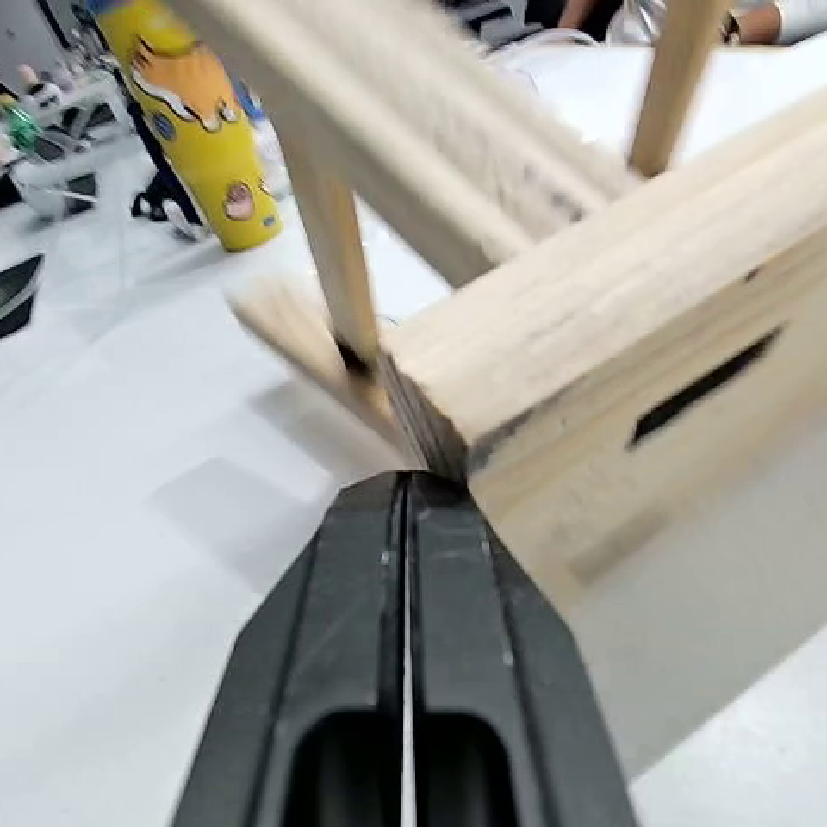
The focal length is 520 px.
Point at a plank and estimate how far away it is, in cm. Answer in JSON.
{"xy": [674, 78], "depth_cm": 18.8}
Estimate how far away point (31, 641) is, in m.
0.235
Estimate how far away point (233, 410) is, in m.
0.327
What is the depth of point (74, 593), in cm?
25.0
